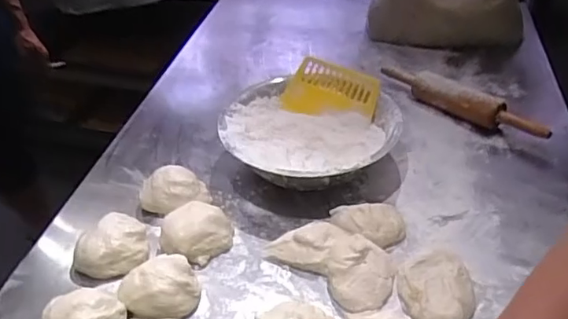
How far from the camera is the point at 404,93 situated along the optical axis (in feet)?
3.55

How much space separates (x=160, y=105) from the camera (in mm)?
1083

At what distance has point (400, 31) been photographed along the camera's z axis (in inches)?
48.75

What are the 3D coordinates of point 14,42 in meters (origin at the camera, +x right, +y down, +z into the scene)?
(-0.657, -0.287, 1.340)

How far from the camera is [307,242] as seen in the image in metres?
0.74

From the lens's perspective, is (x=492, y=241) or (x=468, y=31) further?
(x=468, y=31)

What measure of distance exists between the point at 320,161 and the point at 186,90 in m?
0.39

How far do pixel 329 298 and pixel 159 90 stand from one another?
59.8 cm

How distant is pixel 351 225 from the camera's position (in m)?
0.76

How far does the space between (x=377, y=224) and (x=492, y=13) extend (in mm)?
659

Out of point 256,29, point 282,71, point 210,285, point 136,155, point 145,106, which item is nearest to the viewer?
point 210,285

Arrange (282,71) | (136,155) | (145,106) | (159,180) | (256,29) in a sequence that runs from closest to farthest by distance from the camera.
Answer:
(159,180) < (136,155) < (145,106) < (282,71) < (256,29)

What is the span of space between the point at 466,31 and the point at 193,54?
602 millimetres

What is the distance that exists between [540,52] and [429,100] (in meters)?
0.31

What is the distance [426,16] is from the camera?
1.21 m

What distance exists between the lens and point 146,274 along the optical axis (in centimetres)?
67.3

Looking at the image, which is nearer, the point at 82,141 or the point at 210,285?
the point at 210,285

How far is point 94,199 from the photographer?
86.9 cm

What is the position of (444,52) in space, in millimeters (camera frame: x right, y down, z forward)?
(354, -238, 1215)

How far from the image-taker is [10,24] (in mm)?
1319

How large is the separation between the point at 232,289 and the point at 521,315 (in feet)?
1.40

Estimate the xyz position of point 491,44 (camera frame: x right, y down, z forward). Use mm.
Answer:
(456, -253, 1208)
